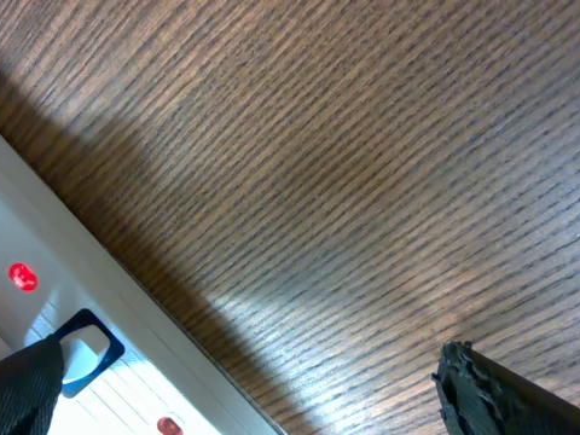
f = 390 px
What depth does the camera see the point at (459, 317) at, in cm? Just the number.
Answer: 10.5
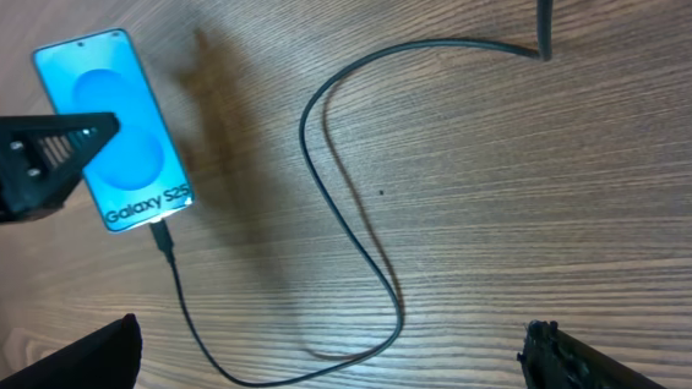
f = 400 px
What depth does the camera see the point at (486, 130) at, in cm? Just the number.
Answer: 22.9
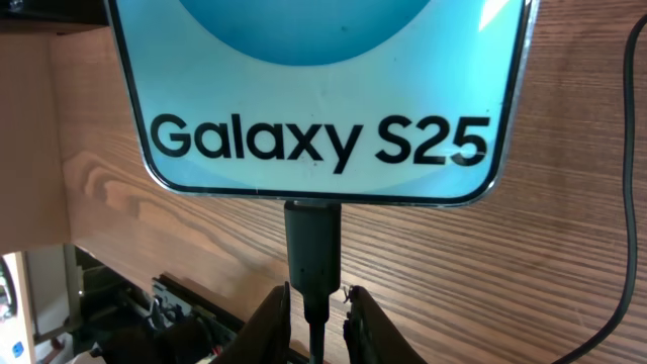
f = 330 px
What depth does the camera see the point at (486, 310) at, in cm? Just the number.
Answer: 27.2
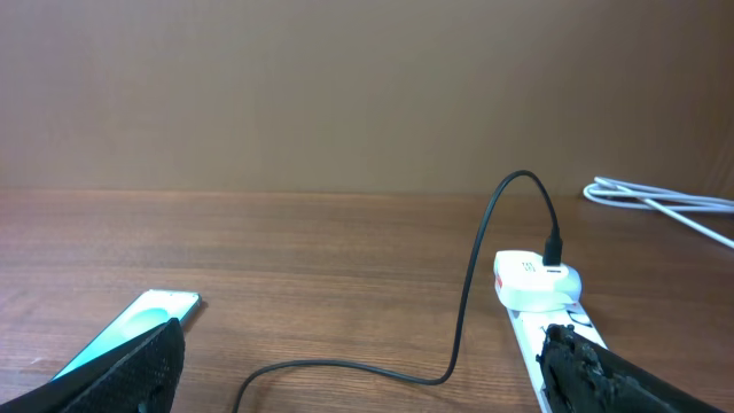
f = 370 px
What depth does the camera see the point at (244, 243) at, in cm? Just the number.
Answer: 50.2
